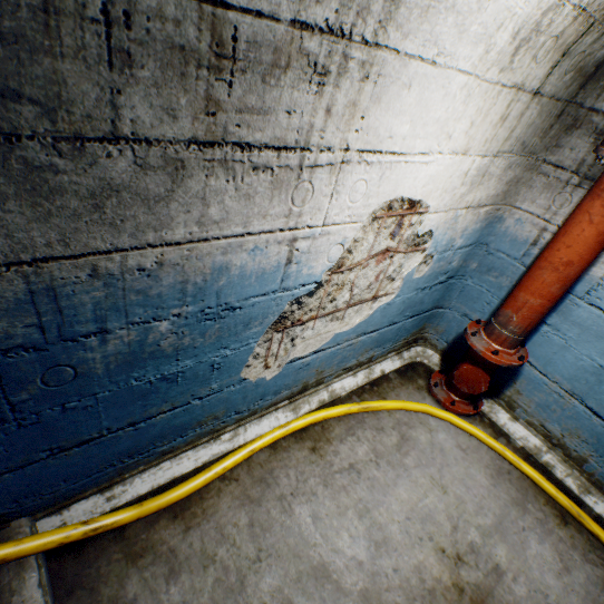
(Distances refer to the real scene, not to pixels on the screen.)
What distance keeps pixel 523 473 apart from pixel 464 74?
9.22ft

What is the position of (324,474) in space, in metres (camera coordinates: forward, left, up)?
(2.39, -0.15, -1.19)

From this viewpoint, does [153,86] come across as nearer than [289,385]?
Yes

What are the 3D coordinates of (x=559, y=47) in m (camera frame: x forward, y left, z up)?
(1.85, -1.25, 1.23)

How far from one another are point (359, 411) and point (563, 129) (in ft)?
7.83

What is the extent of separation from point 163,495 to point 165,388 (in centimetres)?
77

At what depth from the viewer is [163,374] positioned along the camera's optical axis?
1617 millimetres

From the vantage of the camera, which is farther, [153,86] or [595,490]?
[595,490]

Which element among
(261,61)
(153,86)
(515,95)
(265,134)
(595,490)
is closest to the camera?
(153,86)

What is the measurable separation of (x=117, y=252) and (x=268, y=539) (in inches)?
70.8

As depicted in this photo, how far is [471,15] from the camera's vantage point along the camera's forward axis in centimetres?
139

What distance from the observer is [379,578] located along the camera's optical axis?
6.46ft

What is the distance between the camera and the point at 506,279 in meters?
2.94

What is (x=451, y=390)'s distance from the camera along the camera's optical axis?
10.3 feet

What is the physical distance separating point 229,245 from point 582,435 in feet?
9.88

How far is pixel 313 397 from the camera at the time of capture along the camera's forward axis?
276 centimetres

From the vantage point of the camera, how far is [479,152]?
2103 millimetres

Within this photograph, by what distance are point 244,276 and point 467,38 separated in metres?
1.27

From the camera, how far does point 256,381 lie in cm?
217

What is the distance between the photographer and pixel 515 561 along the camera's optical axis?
7.37ft

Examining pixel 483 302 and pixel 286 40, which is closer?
pixel 286 40

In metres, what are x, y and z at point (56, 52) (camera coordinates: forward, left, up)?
(0.79, 0.54, 0.54)

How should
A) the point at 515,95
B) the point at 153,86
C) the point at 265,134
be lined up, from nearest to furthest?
the point at 153,86 → the point at 265,134 → the point at 515,95
